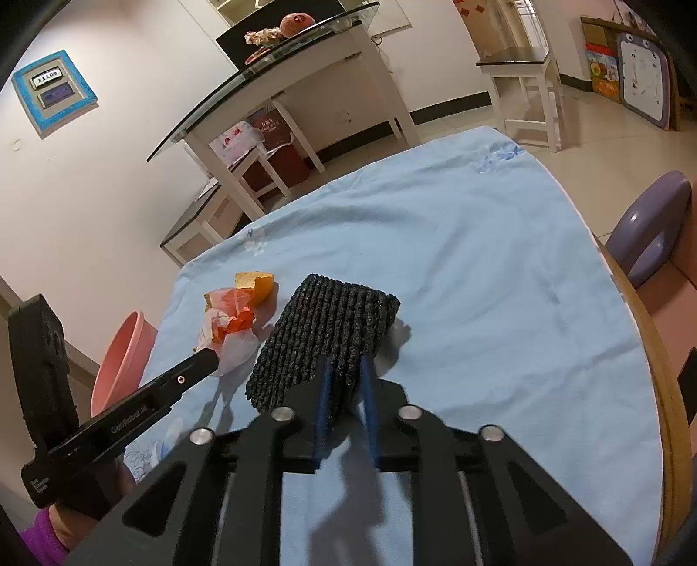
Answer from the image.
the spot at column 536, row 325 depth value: 111 millimetres.
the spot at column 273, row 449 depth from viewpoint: 62 millimetres.
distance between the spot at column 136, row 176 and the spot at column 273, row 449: 1510 millimetres.
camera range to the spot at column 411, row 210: 213 millimetres.
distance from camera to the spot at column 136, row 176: 937 millimetres.
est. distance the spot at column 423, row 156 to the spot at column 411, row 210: 88 millimetres.
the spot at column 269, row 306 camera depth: 236 millimetres.
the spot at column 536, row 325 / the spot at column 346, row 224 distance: 189 millimetres.
